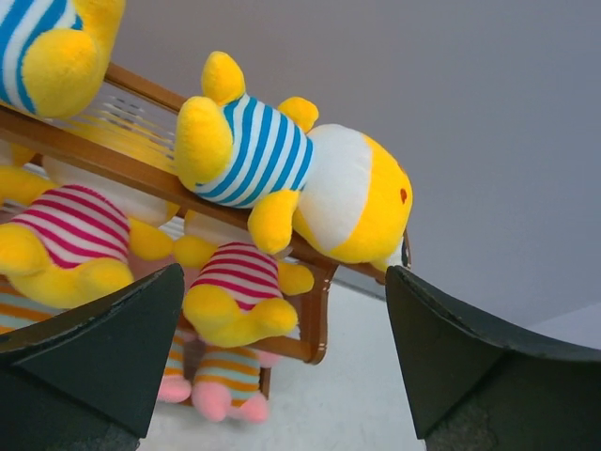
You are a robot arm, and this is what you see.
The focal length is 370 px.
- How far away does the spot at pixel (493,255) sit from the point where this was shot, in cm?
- Close to 64.5 centimetres.
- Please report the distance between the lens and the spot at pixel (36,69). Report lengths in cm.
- Roughly 19.1 centimetres from the viewpoint.
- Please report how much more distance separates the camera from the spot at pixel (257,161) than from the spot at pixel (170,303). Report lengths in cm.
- The spot at pixel (257,161) sits 9.9 centimetres further back.
